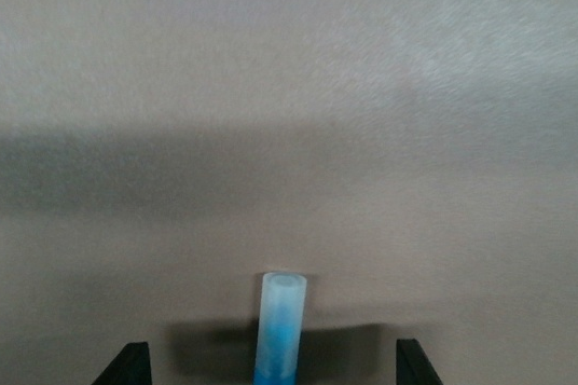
**Question:** In the tool frame, what is the left/right and up/down move toward the blue marker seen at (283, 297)? Round it.
**Answer:** Just 0.00 metres right and 0.03 metres up.

